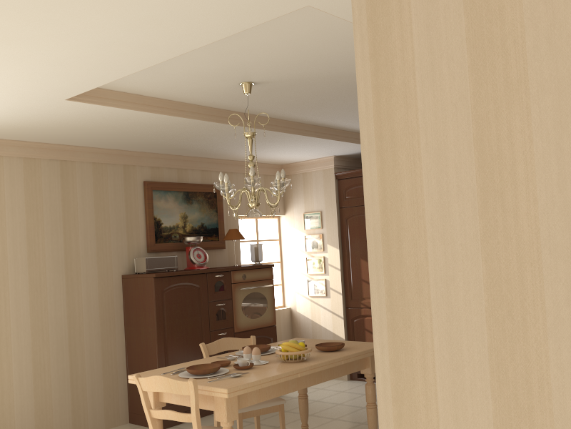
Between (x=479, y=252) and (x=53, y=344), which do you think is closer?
(x=479, y=252)

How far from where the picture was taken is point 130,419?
5.77m

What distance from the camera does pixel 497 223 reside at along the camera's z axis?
5.23 ft

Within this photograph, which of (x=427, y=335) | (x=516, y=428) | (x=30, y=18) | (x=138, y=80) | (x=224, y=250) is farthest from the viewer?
(x=224, y=250)

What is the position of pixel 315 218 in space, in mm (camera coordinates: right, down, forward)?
(350, 46, 7261)

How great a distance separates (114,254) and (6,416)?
1.59 meters

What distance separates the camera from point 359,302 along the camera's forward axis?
6.89m

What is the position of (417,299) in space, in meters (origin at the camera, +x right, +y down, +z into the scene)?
(0.37, 0.24, 1.75)

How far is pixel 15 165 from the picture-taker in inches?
206

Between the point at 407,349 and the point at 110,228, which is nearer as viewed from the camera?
the point at 407,349

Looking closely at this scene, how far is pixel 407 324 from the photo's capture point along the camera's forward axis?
5.81 feet

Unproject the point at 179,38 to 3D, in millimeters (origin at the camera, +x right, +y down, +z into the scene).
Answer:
(-495, -823, 3000)

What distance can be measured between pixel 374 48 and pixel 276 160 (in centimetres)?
533

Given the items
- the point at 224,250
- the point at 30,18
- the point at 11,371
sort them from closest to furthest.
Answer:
the point at 30,18 → the point at 11,371 → the point at 224,250

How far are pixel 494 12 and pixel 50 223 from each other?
459cm

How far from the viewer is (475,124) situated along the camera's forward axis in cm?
164

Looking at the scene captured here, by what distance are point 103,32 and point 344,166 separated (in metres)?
4.59

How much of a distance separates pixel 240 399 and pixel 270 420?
85.5 inches

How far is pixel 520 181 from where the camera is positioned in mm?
1553

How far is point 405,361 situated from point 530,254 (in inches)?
18.8

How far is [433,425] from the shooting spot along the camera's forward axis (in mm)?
1714

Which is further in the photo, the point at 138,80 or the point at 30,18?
the point at 138,80

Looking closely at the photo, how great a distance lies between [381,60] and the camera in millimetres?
1832
